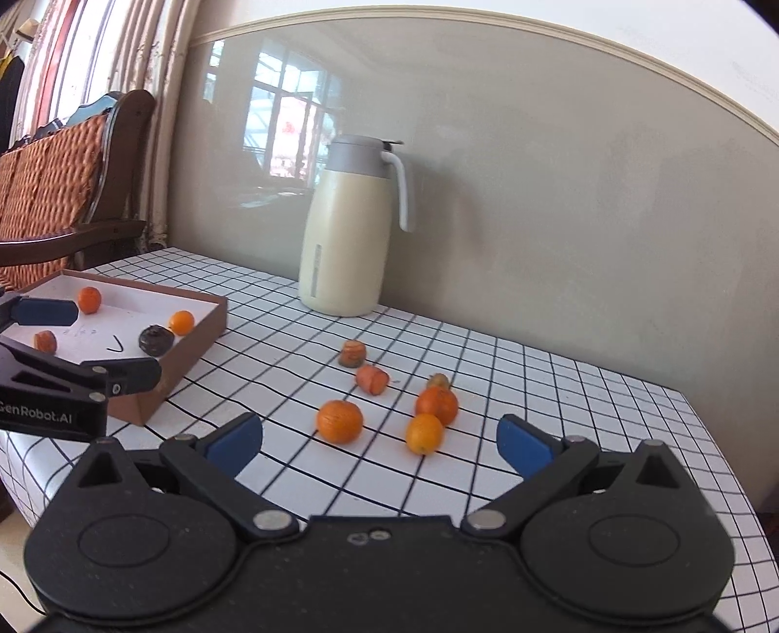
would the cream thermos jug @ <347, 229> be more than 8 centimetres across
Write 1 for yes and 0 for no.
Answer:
1
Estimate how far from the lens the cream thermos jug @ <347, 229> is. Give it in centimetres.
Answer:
51.6 centimetres
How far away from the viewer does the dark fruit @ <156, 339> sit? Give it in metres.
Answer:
0.358 metres
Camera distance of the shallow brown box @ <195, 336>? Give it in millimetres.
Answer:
364 millimetres
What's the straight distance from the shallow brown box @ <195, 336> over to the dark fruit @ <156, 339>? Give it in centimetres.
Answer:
5.2 centimetres
